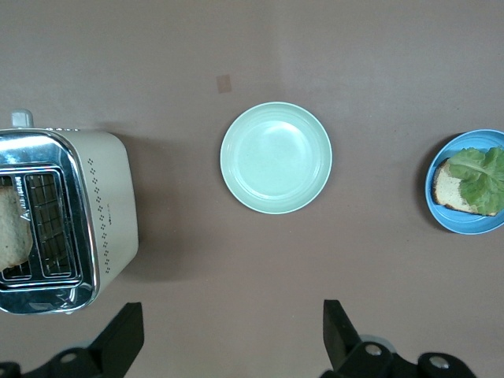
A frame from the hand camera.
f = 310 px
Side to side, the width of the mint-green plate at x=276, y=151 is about 7.8 inches.
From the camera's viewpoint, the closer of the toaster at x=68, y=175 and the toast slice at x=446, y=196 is the toaster.
